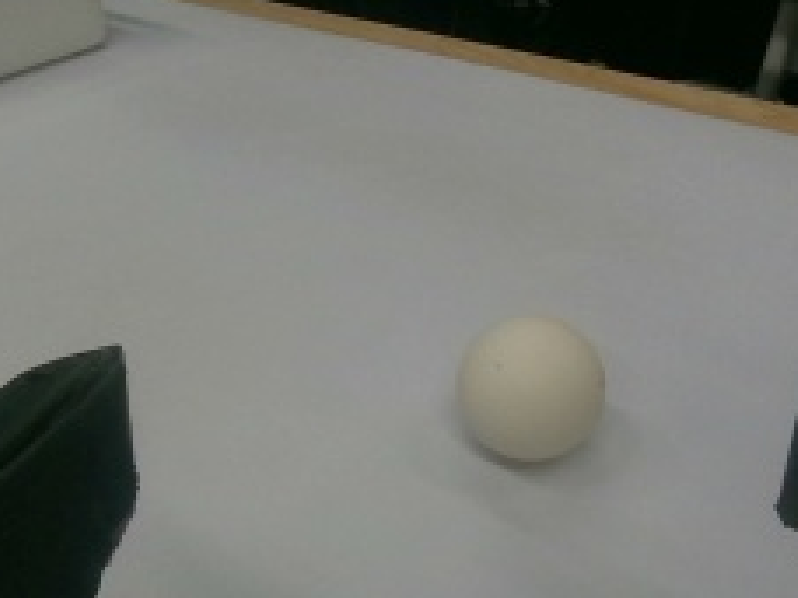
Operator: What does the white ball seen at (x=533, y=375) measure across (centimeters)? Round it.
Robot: 4 centimeters
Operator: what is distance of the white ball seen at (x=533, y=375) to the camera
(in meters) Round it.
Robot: 0.20 meters
